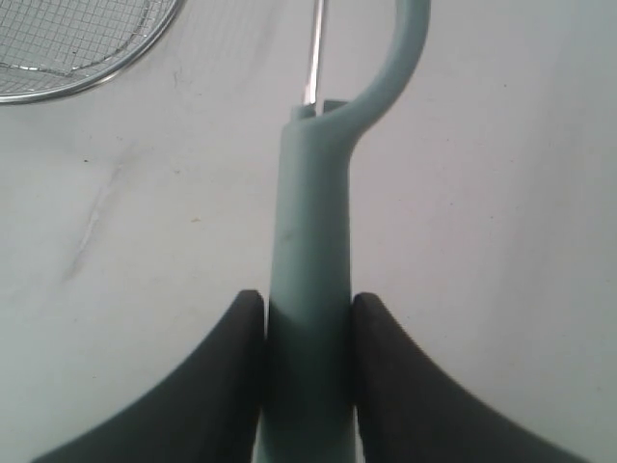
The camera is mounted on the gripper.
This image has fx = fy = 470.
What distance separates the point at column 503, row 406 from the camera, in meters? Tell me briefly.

The distance between the lens and the point at column 503, row 406 is 0.293 metres.

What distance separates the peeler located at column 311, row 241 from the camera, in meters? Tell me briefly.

The distance between the lens and the peeler located at column 311, row 241 is 0.110 metres.

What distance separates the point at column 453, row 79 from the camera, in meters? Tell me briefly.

The distance between the lens and the point at column 453, row 79 is 0.325 metres.

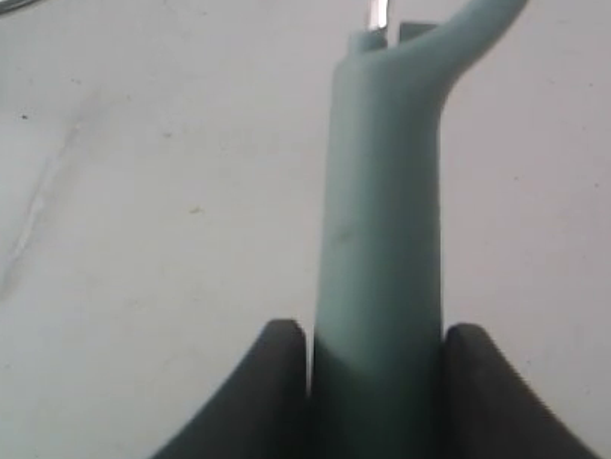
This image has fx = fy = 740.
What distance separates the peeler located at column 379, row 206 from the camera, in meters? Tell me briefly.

The distance between the lens and the peeler located at column 379, row 206 is 0.112 metres.

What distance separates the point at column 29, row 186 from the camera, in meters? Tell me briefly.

The distance between the lens and the point at column 29, row 186 is 0.323 metres.

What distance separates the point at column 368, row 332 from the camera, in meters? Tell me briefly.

The distance between the lens and the point at column 368, row 332 is 0.106 metres.

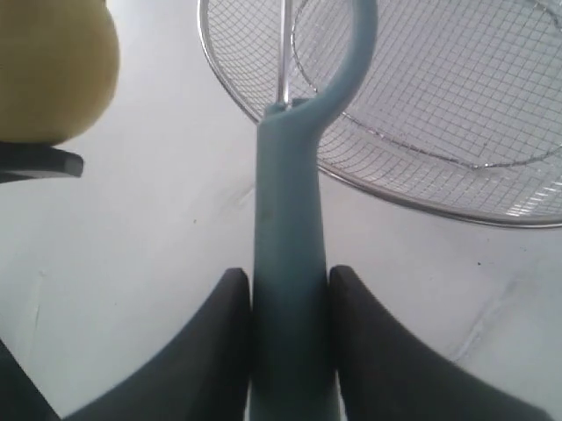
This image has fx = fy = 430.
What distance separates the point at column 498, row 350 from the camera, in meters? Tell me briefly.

The distance between the lens and the point at column 498, row 350 is 0.247 metres.

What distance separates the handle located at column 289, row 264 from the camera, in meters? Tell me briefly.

The distance between the lens and the handle located at column 289, row 264 is 0.105 metres.

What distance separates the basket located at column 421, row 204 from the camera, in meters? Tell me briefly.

The distance between the lens and the basket located at column 421, row 204 is 0.218 metres.

